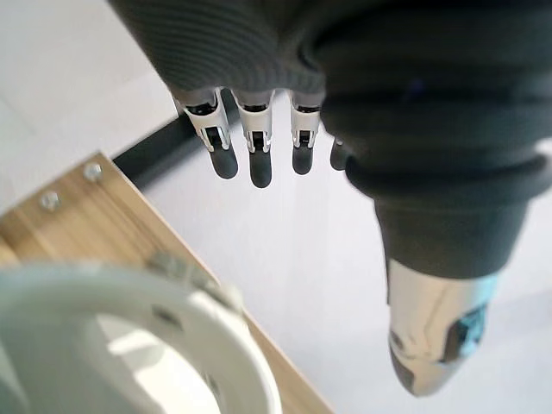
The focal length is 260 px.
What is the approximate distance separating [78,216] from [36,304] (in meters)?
0.049

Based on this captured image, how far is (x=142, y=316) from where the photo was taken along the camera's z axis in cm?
12.9

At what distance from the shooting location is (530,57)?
3.8 cm

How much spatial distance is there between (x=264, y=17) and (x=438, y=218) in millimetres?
49

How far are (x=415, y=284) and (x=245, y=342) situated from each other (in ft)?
0.356

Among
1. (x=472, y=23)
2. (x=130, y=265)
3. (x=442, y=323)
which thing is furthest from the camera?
(x=130, y=265)

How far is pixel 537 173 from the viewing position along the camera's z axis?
4.6cm

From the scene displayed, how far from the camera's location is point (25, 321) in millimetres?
111

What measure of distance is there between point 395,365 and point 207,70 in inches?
4.13

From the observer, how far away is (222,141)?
133mm

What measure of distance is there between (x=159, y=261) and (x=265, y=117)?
3.74 inches

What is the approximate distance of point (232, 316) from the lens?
5.67 inches

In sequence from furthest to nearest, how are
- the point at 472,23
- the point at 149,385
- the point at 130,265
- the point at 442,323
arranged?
the point at 130,265 > the point at 149,385 > the point at 442,323 > the point at 472,23

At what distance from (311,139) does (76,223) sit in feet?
0.459

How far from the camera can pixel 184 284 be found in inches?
5.43

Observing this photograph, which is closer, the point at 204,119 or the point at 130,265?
the point at 204,119

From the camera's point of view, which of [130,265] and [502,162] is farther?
[130,265]

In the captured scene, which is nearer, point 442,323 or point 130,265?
point 442,323

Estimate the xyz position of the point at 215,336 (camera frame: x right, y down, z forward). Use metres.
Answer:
(-0.035, 0.063, 0.135)

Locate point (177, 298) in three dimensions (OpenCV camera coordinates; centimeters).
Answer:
(-5.1, 4.1, 12.6)

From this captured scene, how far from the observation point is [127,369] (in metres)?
0.119

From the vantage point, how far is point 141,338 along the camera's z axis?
129mm

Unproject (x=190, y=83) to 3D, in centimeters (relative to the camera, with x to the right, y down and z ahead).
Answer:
(-2.3, -3.2, 6.3)
